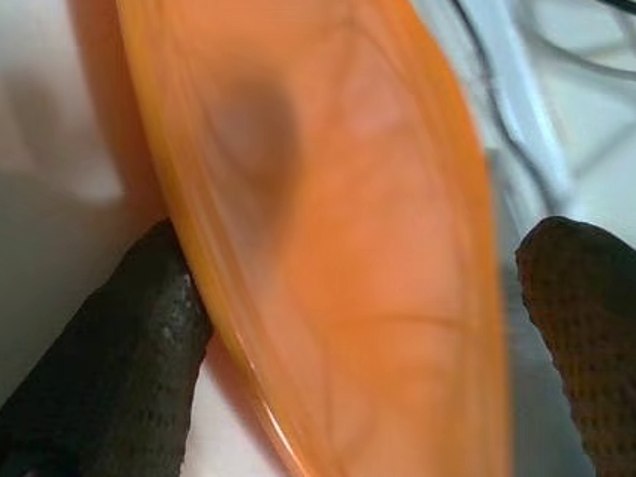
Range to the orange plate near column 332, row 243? 15.4 cm
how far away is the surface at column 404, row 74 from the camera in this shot 23.8 cm
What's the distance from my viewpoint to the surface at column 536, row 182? 48.9 cm
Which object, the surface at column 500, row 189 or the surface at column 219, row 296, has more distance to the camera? The surface at column 500, row 189
